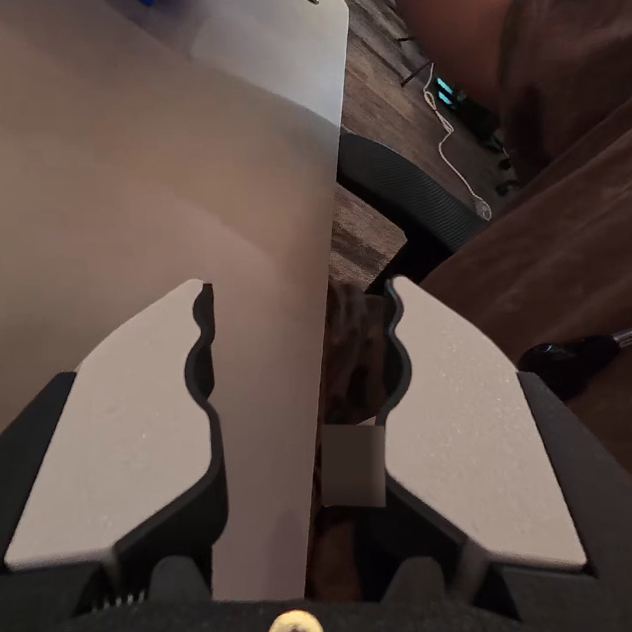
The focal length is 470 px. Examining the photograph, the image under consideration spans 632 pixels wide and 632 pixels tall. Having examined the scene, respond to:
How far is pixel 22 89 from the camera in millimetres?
241

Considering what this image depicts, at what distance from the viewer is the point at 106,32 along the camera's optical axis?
0.301m

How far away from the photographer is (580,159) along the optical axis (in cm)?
34.1

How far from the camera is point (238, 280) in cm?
27.2

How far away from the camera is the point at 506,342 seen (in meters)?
0.300

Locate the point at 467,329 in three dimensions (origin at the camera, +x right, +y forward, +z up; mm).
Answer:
(33, 105, -3)

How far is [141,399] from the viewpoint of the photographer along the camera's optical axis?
0.084 m

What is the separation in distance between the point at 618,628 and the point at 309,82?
47.3 centimetres

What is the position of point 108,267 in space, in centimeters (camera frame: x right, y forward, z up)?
(-10.1, 22.4, 2.3)

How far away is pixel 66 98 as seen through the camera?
0.256 meters

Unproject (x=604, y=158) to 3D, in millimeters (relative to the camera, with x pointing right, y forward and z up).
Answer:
(186, 308, 102)

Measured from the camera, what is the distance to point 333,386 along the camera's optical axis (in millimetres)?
332

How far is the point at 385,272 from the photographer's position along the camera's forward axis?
54.9 cm
